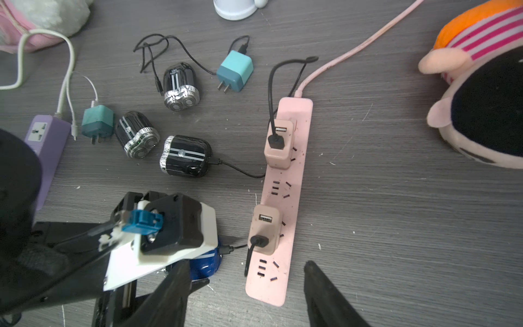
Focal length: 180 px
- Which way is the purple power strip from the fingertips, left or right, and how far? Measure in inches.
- Left 14.5 in.
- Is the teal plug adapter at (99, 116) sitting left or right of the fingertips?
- Left.
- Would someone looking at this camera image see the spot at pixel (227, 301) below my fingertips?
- Yes.
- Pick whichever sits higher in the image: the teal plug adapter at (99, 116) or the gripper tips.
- The teal plug adapter at (99, 116).
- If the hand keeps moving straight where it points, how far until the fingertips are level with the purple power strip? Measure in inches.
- 9.8 in.
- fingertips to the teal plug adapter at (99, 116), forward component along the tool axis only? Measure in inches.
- 10.1 in.
